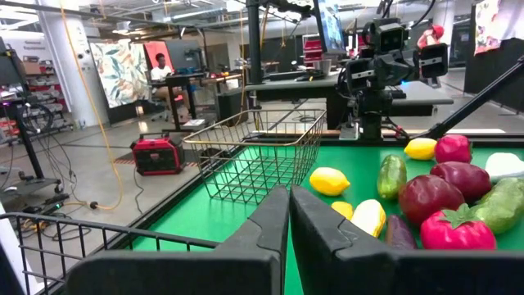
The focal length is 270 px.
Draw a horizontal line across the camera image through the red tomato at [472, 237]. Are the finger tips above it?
yep

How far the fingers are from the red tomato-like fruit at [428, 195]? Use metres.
0.323 metres

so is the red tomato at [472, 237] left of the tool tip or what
nope

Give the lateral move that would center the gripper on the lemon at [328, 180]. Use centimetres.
right: 10.2 centimetres

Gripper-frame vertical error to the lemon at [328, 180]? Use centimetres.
down: 15.5 centimetres

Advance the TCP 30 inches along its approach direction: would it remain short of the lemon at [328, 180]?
nope

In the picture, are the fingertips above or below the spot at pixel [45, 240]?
above

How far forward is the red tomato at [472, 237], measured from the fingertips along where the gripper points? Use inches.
5.0 inches

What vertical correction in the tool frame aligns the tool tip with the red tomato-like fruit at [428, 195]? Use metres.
down: 0.121 metres

